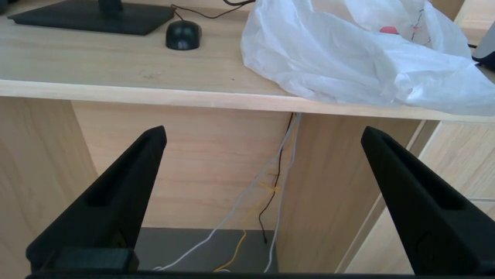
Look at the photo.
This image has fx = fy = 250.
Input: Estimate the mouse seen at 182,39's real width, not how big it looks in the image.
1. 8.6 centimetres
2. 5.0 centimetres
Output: 2
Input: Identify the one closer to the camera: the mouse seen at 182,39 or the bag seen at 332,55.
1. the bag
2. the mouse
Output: 1
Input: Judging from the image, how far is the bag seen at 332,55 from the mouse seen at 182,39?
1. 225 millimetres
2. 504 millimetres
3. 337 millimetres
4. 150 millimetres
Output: 1
